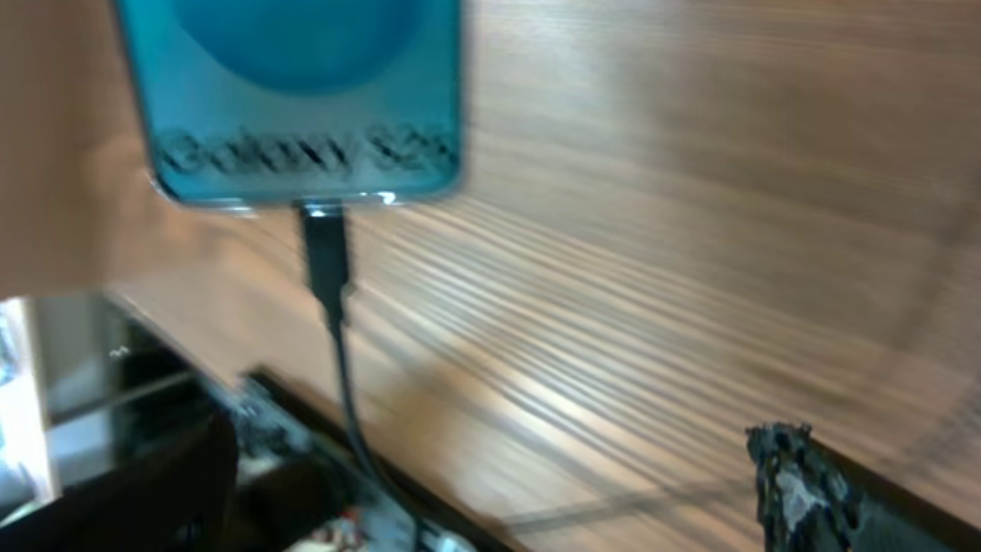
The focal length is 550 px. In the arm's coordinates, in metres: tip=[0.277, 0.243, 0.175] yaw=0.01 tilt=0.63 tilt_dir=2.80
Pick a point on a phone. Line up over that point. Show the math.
Phone: pixel (292, 42)
Where the gripper would land: (732, 250)
Gap right in the picture ≈ -0.052 m
Gap up in the picture ≈ 0.071 m
Picture right, in the arm's axes = (cos(yaw), sin(yaw)) = (cos(0.01), sin(0.01)) = (1.000, 0.010)
Picture up, in the arm's axes = (-sin(yaw), cos(yaw)) = (-0.010, 1.000)
Move = gap right × picture right + gap up × picture up = -0.052 × (1.000, 0.010) + 0.071 × (-0.010, 1.000) = (-0.053, 0.070) m
Target = tip + move = (0.277, 0.243) + (-0.053, 0.070) = (0.224, 0.313) m
Length of the move = √((-0.053)² + 0.070²) = 0.088 m
Lined up already (within 0.02 m)? 0.088 ≥ 0.02, so no
